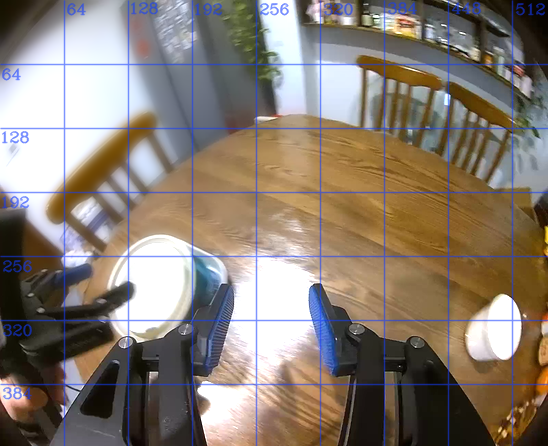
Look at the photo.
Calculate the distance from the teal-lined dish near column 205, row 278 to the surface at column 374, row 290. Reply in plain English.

The teal-lined dish near column 205, row 278 and the surface at column 374, row 290 are 209 millimeters apart.

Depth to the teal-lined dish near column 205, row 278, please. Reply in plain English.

The teal-lined dish near column 205, row 278 is at a depth of 242 millimeters.

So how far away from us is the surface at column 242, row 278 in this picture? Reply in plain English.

Measured from the camera, the surface at column 242, row 278 is 273 millimeters away.

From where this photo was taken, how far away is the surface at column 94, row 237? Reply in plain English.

The distance from the camera to the surface at column 94, row 237 is 440 millimeters.

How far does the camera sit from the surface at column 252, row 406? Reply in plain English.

The camera depth at the surface at column 252, row 406 is 177 millimeters.

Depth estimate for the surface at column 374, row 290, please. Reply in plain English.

In this image, the depth of the surface at column 374, row 290 is roughly 236 millimeters.

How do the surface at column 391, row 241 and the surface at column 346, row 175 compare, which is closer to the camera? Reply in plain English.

Looking at the surface at column 391, row 241 and the surface at column 346, row 175, the camera sits closer to the surface at column 391, row 241.

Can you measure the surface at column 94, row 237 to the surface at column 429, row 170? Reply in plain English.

distance from the surface at column 94, row 237 to the surface at column 429, row 170 is roughly 857 millimeters

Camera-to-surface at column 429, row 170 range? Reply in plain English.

The range from the camera to the surface at column 429, row 170 is 343 millimeters.

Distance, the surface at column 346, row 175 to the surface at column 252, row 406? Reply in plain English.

The straight-line distance between the surface at column 346, row 175 and the surface at column 252, row 406 is 383 millimeters.

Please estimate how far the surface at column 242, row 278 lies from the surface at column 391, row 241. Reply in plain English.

distance from the surface at column 242, row 278 to the surface at column 391, row 241 is roughly 217 millimeters

